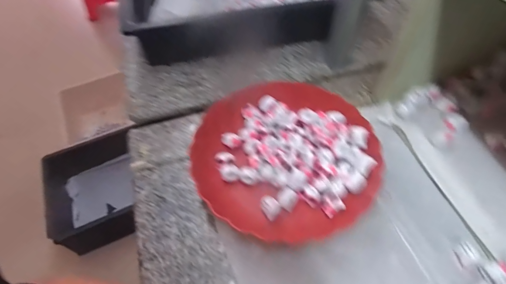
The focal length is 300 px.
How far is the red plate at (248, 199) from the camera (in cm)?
42.0
